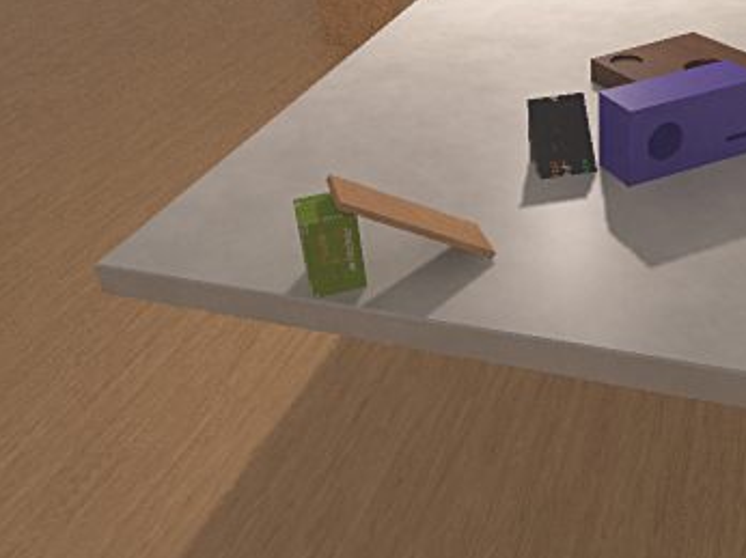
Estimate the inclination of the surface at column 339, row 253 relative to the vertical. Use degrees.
Approximately 0°.
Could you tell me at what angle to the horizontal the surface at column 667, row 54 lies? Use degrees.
Approximately 0°.
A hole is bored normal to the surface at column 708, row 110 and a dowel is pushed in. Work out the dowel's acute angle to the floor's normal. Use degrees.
Approximately 90°.
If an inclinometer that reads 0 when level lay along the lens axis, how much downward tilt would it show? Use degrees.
Approximately 34°.
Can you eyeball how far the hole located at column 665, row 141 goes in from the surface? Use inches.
Approximately 1 inch.
